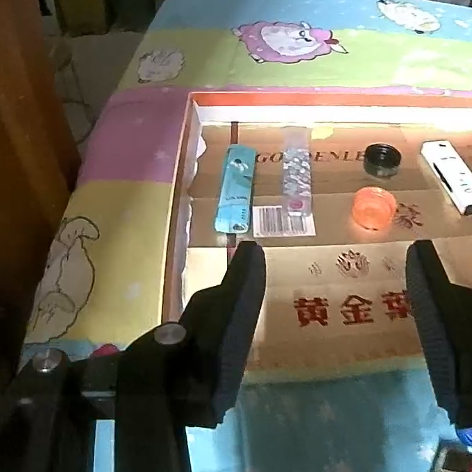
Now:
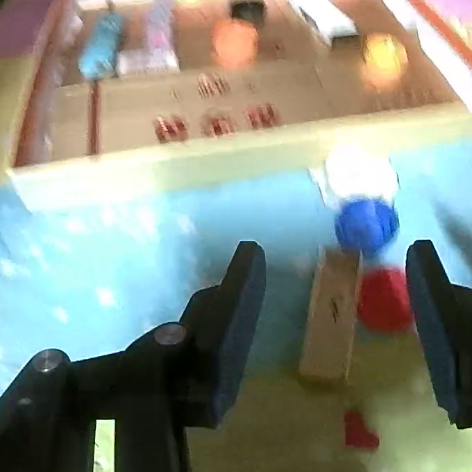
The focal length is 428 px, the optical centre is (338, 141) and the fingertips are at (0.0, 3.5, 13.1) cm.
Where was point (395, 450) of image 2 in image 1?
out of view
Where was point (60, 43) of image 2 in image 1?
[186, 177]
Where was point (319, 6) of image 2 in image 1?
[452, 163]
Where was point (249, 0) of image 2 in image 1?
[382, 143]
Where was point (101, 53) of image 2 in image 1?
[236, 205]
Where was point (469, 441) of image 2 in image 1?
out of view
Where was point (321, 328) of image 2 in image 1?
out of view
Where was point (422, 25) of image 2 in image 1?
out of view
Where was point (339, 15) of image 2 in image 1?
[471, 177]
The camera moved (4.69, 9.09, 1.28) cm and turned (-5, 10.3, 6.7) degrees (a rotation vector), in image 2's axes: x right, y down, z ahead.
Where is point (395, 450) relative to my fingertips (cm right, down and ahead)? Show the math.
In image 1: out of view, so can't triangulate
Depth ≈ 13.6 cm
Right of the camera ≈ 2.3 cm
Down from the camera ≈ 12.2 cm
Offset = (right, down, depth) - fingertips = (2.3, 12.2, 13.6) - (0.0, 3.5, 13.1) = (2.3, 8.7, 0.5) cm
Between the fingers? no
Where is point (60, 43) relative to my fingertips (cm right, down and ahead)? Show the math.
In image 1: (186, 177)
Lens distortion: too large to triangulate
Depth ≈ 26.2 cm
Right of the camera ≈ -20.6 cm
Down from the camera ≈ -7.3 cm
Offset = (right, down, depth) - fingertips = (-20.6, -7.3, 26.2) - (0.0, 3.5, 13.1) = (-20.6, -10.8, 13.1) cm
Between the fingers? no
